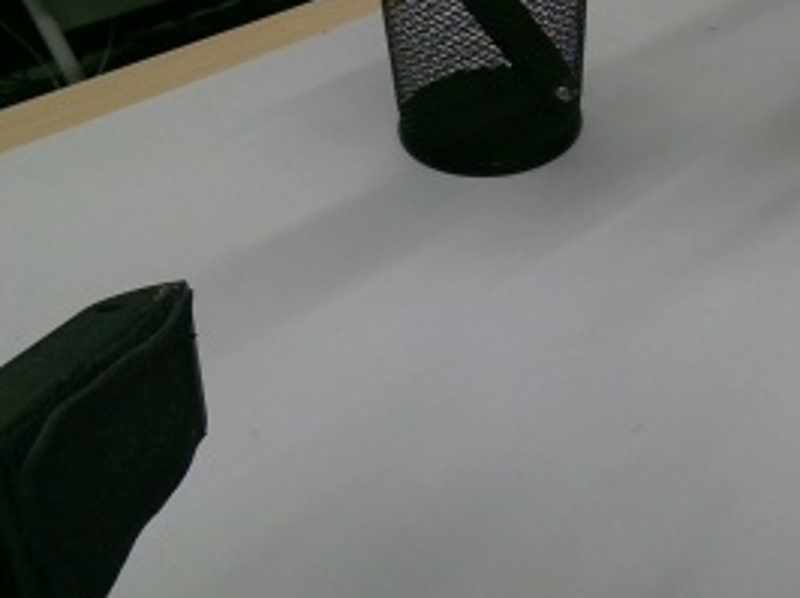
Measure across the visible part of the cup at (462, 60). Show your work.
Real size ≈ 7.5 cm
Endpoints: (392, 60), (581, 60)
Size in the image = 581 − 392 = 189 px
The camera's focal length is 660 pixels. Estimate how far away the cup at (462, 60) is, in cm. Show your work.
Distance = focal length × real size / size in the image = 660 × 7.5 / 189 = 26.2 cm
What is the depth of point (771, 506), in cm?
16.8
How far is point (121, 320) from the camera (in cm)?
7.8
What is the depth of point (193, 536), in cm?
17.1
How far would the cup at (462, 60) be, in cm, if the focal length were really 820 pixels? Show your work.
Distance = focal length × real size / size in the image = 820 × 7.5 / 189 = 32.5 cm
